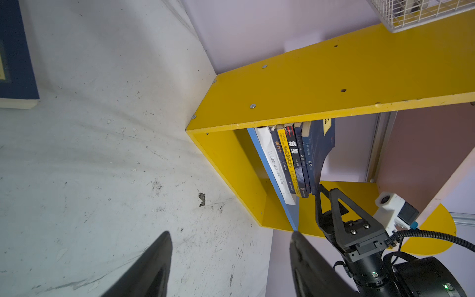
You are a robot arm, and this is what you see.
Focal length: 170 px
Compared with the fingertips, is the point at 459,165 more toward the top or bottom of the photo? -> The point at 459,165 is nearer the top of the photo than the fingertips.
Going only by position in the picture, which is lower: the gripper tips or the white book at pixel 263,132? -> In the picture, the gripper tips appear lower than the white book at pixel 263,132.
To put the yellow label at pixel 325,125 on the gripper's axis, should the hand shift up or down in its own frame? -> For pointing at the yellow label at pixel 325,125, the required vertical shift in the end effector's frame is down.
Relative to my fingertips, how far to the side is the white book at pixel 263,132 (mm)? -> Roughly 52 millimeters to the right for the white book at pixel 263,132.
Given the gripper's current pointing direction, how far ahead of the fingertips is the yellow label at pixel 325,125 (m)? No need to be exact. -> Approximately 0.25 meters.
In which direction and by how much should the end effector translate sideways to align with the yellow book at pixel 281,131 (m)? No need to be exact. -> 0.08 meters to the right, more or less.
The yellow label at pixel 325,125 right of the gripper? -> yes
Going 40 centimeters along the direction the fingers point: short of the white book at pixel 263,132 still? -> no
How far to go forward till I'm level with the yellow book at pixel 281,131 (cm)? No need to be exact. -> About 18 centimeters.
